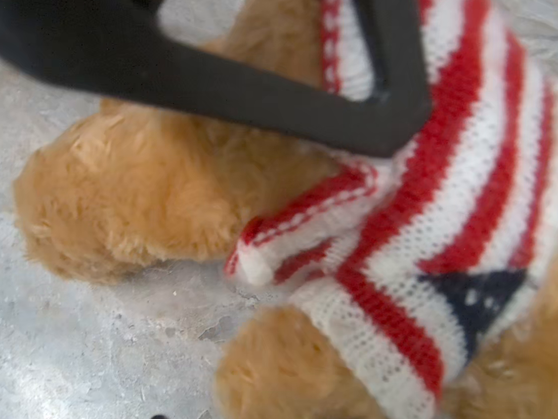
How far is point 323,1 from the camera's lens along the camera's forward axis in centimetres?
7.7

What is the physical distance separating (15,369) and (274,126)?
0.176 meters

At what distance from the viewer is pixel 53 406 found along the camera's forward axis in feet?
0.479

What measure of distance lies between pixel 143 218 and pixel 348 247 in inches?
2.76

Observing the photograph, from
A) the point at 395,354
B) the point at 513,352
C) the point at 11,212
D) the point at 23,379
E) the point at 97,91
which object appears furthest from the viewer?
the point at 11,212

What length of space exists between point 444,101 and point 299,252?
0.158 ft

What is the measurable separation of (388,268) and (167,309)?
129mm

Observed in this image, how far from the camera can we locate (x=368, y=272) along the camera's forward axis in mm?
82

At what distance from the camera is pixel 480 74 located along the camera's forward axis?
0.288 feet

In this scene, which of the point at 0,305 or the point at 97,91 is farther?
the point at 0,305

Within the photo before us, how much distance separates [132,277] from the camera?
0.579ft

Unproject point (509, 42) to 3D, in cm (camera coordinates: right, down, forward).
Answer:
(5.9, -3.9, 9.9)

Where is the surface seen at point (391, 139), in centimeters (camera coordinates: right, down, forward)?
(2.5, -1.4, 8.3)

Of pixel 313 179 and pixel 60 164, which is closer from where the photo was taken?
pixel 313 179

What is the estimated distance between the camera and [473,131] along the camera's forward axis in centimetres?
8.4

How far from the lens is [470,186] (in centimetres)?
8.3

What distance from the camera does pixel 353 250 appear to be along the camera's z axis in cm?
8.6
